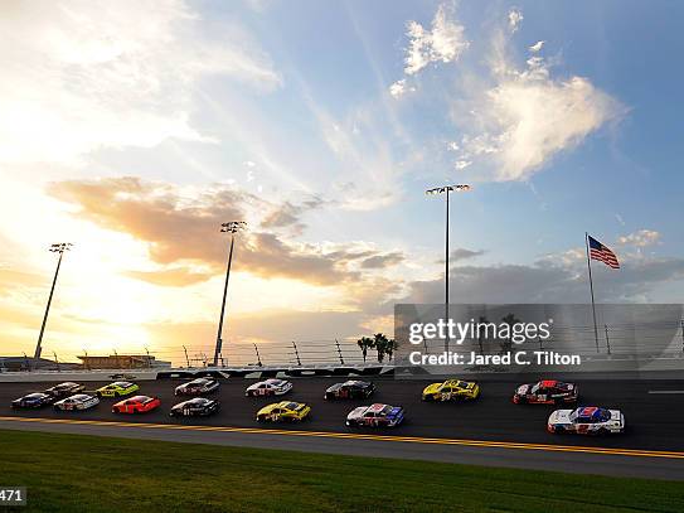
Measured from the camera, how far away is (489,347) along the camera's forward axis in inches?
1860

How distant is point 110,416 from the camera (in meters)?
39.2

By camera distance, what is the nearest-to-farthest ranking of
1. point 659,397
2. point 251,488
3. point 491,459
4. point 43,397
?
point 251,488 < point 491,459 < point 659,397 < point 43,397

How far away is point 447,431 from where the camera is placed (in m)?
28.9

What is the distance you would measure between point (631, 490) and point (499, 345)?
1241 inches

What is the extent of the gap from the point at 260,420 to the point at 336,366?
17.1 meters

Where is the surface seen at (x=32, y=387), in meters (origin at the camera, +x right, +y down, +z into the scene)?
(-32.54, 13.80, 54.53)

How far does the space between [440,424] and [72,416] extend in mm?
28423

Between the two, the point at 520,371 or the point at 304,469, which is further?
the point at 520,371

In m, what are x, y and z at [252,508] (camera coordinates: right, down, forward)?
(-2.19, 6.18, 12.89)

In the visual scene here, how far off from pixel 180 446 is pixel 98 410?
19225mm

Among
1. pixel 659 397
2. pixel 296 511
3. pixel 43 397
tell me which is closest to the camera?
pixel 296 511

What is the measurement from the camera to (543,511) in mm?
14318

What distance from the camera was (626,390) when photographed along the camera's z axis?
34923 millimetres

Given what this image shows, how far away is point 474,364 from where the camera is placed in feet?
154

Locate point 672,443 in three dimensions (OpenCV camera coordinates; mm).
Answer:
(15130, 8572, 24779)

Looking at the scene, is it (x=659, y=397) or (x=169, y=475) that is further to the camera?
(x=659, y=397)

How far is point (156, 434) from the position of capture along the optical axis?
32449 mm

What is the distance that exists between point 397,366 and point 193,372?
21903 mm

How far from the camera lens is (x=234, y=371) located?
51740mm

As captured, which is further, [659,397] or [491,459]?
[659,397]

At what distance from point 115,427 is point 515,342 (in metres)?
33.7

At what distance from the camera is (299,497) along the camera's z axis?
47.4ft
